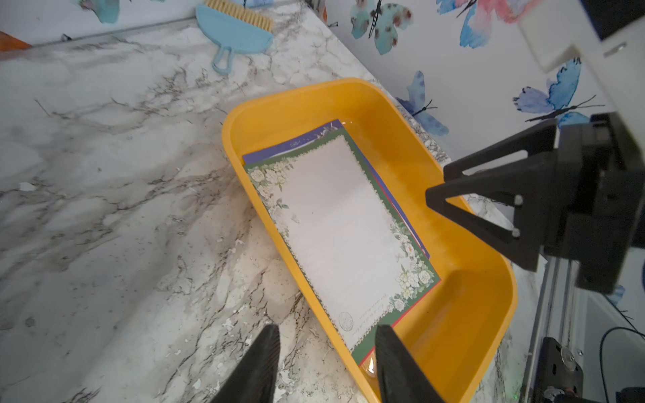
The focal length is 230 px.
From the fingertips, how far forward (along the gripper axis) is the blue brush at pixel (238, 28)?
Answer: 39.1 cm
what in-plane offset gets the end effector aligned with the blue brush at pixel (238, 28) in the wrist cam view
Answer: 14.2 cm to the left, 16.3 cm up
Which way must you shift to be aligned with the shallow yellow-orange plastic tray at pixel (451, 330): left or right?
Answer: right
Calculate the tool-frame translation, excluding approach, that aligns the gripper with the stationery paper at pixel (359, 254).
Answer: 4.5 cm to the right, 9.8 cm down
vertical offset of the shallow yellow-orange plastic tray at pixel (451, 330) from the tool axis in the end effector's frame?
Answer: 16.6 cm down
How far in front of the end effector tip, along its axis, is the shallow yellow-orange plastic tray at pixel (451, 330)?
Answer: 12.0 cm
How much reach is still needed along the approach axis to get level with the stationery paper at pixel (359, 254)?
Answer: 17.4 cm
